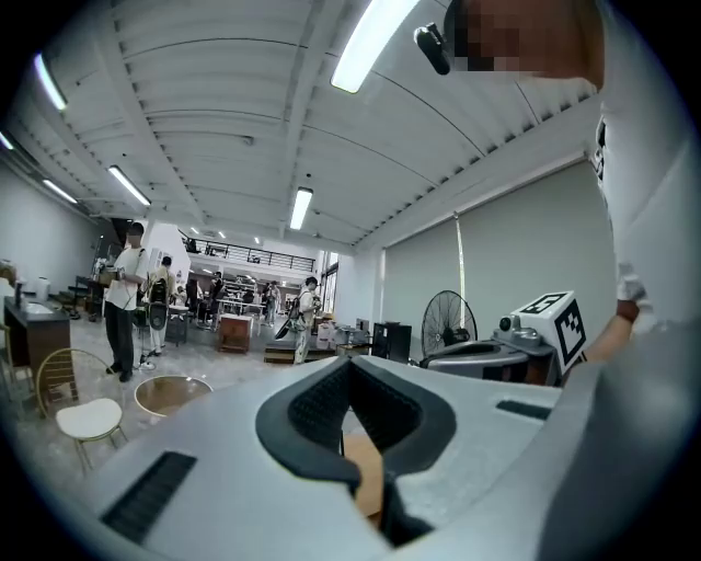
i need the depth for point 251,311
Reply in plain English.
In this image, the depth of point 251,311 is roughly 402.4 cm.
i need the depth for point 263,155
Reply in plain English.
In this image, the depth of point 263,155 is roughly 166.7 cm.
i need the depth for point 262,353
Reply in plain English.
In this image, the depth of point 262,353 is roughly 324.9 cm.
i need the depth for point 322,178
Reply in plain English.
In this image, the depth of point 322,178 is roughly 210.6 cm.
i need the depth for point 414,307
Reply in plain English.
In this image, the depth of point 414,307 is roughly 256.1 cm.
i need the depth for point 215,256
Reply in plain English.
In this image, the depth of point 215,256 is roughly 454.3 cm.
